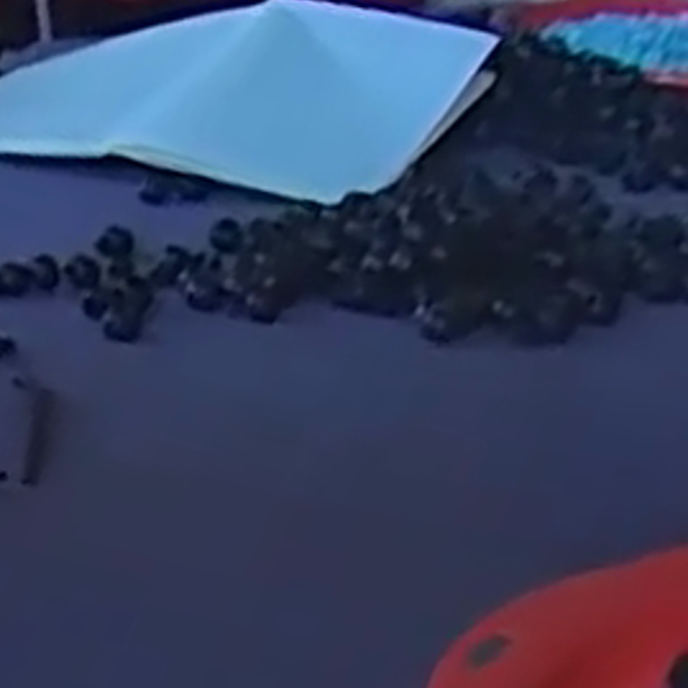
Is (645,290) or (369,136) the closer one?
(645,290)

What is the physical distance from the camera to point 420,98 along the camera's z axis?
102.1 cm

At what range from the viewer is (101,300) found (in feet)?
2.423

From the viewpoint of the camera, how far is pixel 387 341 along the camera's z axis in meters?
0.732

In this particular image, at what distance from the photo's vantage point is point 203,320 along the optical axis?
736 millimetres

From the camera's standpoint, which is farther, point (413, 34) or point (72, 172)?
point (413, 34)

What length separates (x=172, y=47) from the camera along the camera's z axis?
107.0cm

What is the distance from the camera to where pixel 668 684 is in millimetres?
350

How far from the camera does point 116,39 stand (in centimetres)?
109.5

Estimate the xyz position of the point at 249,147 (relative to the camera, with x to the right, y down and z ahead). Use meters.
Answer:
(-0.055, -0.114, 1.045)

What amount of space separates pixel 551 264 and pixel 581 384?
0.069 m

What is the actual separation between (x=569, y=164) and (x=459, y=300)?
231 millimetres

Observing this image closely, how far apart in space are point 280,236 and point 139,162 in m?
0.119

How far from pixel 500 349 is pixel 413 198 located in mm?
93

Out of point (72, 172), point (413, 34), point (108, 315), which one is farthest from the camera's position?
point (413, 34)

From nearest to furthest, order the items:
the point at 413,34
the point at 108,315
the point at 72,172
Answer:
the point at 108,315 < the point at 72,172 < the point at 413,34

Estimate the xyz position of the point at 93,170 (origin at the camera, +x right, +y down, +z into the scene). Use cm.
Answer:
(-12.9, -9.0, 91.8)

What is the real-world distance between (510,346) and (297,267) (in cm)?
10.6

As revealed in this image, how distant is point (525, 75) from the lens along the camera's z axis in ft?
3.315

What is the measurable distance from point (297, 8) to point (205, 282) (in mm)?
314

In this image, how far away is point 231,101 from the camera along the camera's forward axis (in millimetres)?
1048

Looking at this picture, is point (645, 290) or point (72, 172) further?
point (72, 172)

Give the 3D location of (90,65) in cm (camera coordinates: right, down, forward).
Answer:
(-15.4, -16.9, 108.5)
